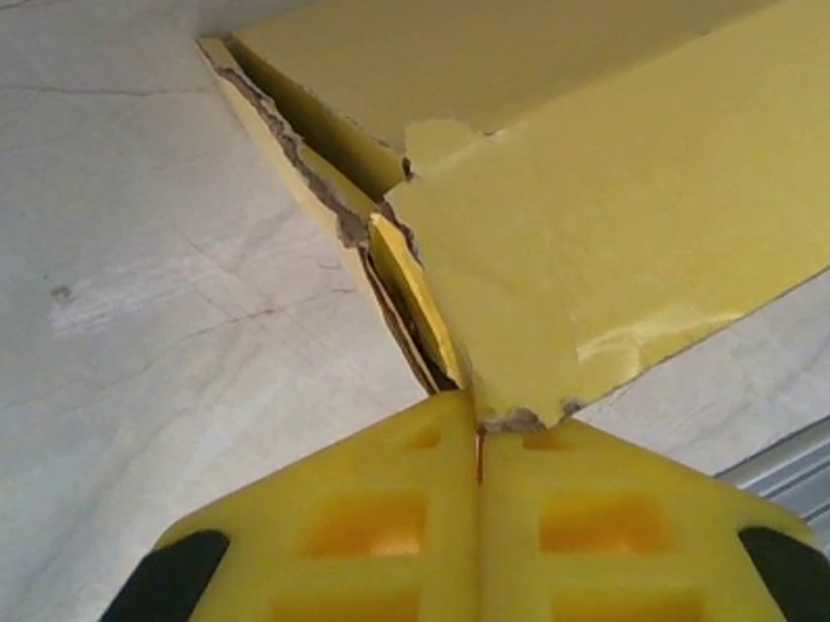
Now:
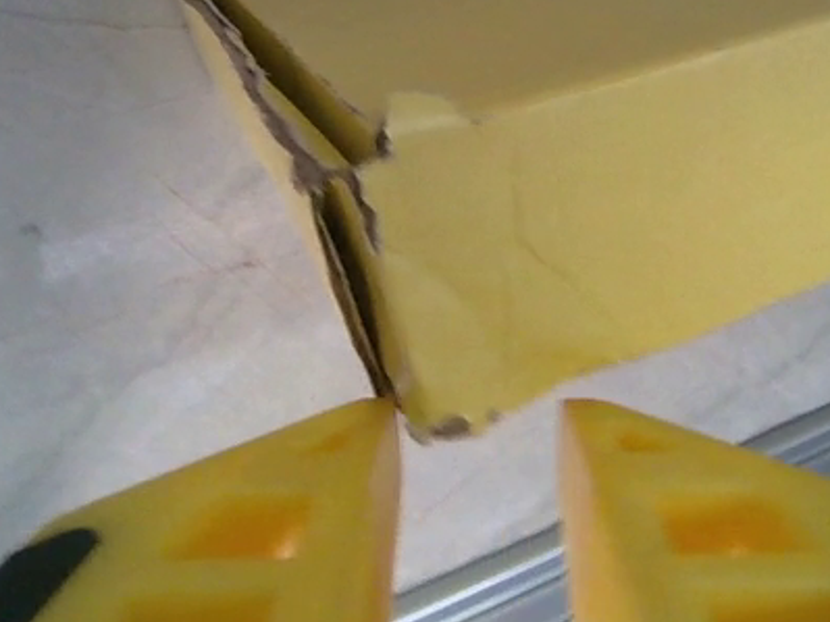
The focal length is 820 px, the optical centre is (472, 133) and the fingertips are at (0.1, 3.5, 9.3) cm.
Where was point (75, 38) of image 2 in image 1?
[98, 107]
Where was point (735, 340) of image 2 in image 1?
[740, 354]
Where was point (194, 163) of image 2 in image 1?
[214, 218]
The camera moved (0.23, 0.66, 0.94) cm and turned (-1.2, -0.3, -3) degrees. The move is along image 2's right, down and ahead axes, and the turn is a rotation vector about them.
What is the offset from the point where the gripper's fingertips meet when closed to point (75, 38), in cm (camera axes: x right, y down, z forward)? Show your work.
Match in image 1: (98, 107)
Lens distortion: small
Corrected for the turn = (98, 107) rotated by (1.2, 0.3, 3) degrees = (105, 70)
Parallax in y = 70 − 38 = 32 px
Pixels from centre = 70 − 133 = -63 px
Depth = (focal length × move down − pixels from centre × move ahead) / parallax = (820 × 0.66 − (-63) × 0.94) / 32 = (541.2 − (-59.22)) / 32 = 600.42 / 32 = 18.8 cm
Right of the camera = (x − centre x) × depth / focal length = (75 − 472) × 18.8 / 820 = -9.1 cm
Down from the camera = (y − centre y) × depth / focal length = (38 − 133) × 18.8 / 820 = -2.2 cm
From the fingertips = (right, down, depth) − fingertips = (-9.1, -2.2, 18.8) − (0.1, 3.5, 9.3) = (-9.2, -5.7, 9.5) cm
Is that point where the fingertips would close? no
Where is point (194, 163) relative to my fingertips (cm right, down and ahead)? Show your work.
Match in image 1: (214, 218)
Lens distortion: small
Corrected for the turn = (214, 218) rotated by (1.2, 0.3, 3) degrees = (216, 187)
Parallax in y = 187 − 163 = 24 px
Pixels from centre = 187 − 133 = 54 px
Depth = (focal length × move down − pixels from centre × move ahead) / parallax = (820 × 0.66 − 54 × 0.94) / 24 = (541.2 − 50.76) / 24 = 490.44 / 24 = 20.4 cm
Right of the camera = (x − centre x) × depth / focal length = (194 − 472) × 20.4 / 820 = -6.9 cm
Down from the camera = (y − centre y) × depth / focal length = (163 − 133) × 20.4 / 820 = 0.7 cm
From the fingertips = (right, down, depth) − fingertips = (-6.9, 0.7, 20.4) − (0.1, 3.5, 9.3) = (-7.0, -2.8, 11.1) cm
Is that point where the fingertips would close? no
